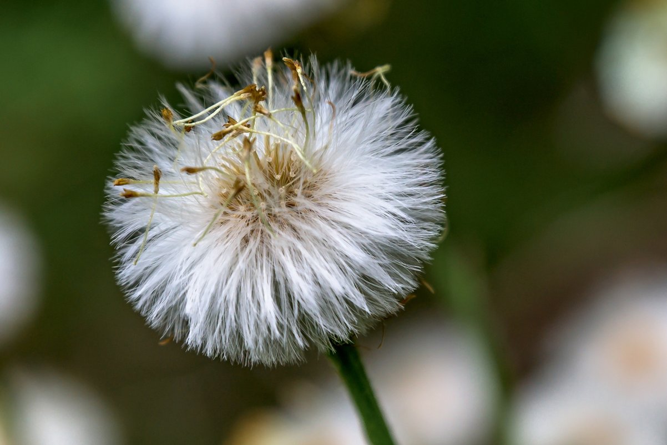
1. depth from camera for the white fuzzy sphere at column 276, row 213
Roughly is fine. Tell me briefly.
It's about 86 millimetres away.
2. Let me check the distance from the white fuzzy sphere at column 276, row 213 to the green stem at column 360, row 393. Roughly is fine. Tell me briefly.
Straight line: 18 millimetres.
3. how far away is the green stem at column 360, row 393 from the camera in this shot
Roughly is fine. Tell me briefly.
83 millimetres or so.
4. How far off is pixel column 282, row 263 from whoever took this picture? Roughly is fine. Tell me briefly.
Its depth is about 83 millimetres.
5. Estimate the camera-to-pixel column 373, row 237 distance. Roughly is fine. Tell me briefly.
That's 82 millimetres.
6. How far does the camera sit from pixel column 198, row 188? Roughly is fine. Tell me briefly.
Close to 88 millimetres.
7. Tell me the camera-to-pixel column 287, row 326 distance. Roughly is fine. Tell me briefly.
Looks like 80 millimetres.
